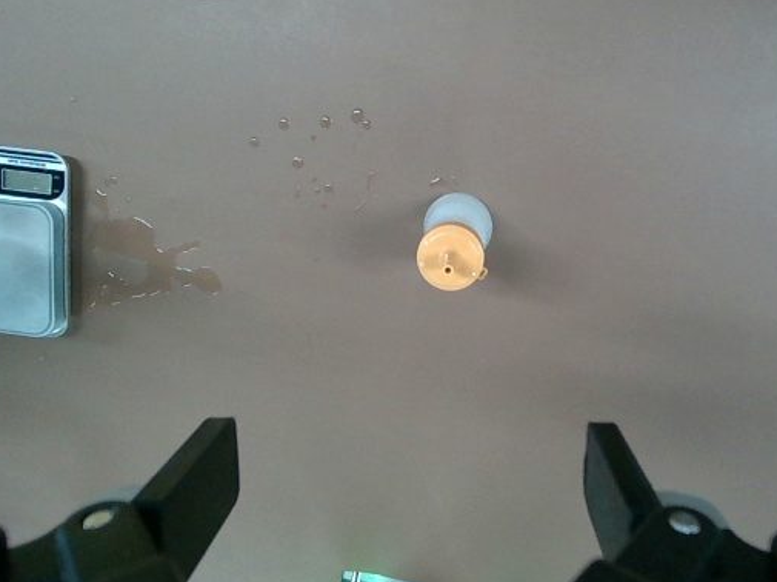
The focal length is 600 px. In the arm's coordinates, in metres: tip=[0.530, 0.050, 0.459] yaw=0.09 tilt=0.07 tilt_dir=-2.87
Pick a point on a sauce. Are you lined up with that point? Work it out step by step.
Sauce: pixel (454, 247)
Spot straight below the gripper: (464, 247)
Error right in the picture ~ -0.008 m
Error up in the picture ~ 0.001 m
Picture right, in the arm's axes = (cos(yaw), sin(yaw)) = (cos(0.09), sin(0.09)) = (0.996, 0.090)
Picture up, in the arm's axes = (-sin(yaw), cos(yaw)) = (-0.090, 0.996)
Move = error right * picture right + error up * picture up = -0.008 * (0.996, 0.090) + 0.001 * (-0.090, 0.996) = (-0.008, 0.000) m
Target = tip + move = (0.530, 0.050) + (-0.008, 0.000) = (0.522, 0.050) m
Distance to move = sqrt((-0.008)**2 + 0.000**2) = 0.008 m
Lined up (within 0.02 m)? 0.008 < 0.02, so yes
